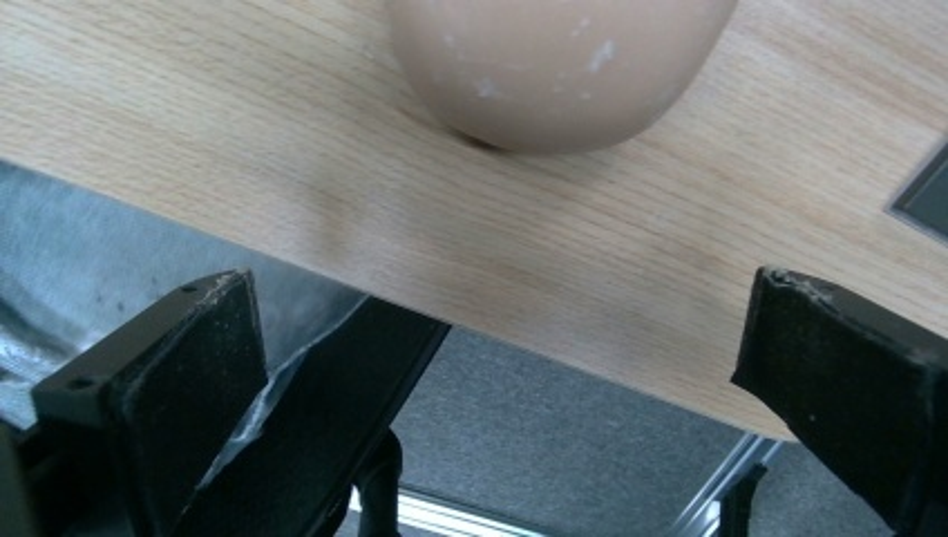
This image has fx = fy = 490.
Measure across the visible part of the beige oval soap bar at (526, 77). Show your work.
Real size ≈ 4.7 cm
Edges: (408, 77), (694, 77)
Apparent size = 694 − 408 = 286 px
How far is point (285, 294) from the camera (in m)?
0.12
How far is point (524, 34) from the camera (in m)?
0.07
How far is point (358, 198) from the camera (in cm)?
10.7
